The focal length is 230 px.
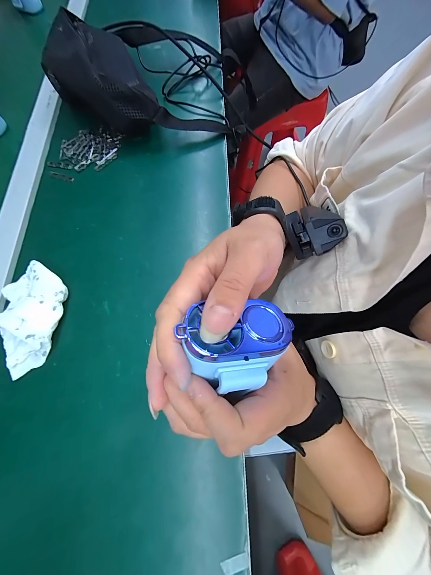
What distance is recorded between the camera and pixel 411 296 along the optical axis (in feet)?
0.54

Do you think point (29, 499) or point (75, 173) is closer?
point (29, 499)

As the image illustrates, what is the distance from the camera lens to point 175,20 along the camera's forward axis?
1.903ft

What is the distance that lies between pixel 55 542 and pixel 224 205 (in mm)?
404

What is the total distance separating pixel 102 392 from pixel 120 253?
169mm

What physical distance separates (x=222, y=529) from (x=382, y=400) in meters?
0.19

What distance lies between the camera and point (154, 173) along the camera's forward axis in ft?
1.10

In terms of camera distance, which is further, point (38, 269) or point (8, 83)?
point (8, 83)

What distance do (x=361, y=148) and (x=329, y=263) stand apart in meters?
0.10

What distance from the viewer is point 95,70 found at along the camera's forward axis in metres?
0.30

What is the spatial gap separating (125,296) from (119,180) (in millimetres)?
185

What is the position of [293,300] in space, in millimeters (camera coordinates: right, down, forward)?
(81, 11, 242)

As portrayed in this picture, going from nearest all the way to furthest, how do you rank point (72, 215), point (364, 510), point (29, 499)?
point (364, 510) < point (29, 499) < point (72, 215)

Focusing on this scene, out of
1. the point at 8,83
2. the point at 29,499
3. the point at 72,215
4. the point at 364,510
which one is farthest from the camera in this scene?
the point at 8,83

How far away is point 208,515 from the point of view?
23.3cm

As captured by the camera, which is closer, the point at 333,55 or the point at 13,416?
the point at 13,416

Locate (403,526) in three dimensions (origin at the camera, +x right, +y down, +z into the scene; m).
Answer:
(0.148, 0.187, 0.200)

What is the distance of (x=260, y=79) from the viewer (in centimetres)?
60.8

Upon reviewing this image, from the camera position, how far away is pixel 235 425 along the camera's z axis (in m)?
0.12

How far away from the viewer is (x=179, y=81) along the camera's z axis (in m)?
0.38

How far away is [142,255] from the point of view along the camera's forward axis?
29.9cm

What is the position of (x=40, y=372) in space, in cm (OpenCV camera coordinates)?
(-20.4, 9.5, 26.3)

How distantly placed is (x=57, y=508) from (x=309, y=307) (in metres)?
0.31
